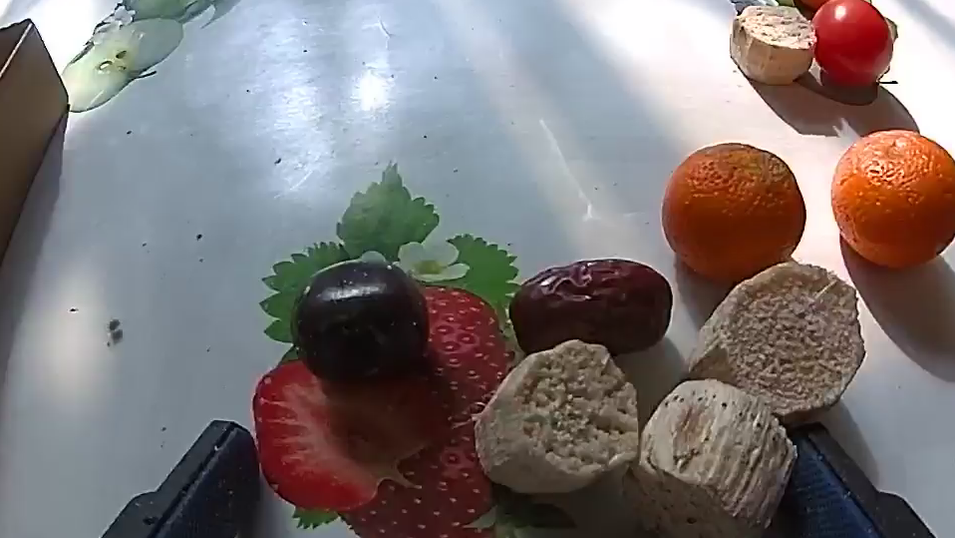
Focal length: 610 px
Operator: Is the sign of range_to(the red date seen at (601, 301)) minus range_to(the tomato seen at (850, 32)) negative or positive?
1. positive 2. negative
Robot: 2.
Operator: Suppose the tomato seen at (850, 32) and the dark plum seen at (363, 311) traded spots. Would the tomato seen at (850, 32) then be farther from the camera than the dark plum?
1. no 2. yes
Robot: 1.
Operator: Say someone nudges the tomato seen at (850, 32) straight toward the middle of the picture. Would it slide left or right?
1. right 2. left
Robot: 2.
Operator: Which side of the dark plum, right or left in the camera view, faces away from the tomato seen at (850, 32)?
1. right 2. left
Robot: 2.
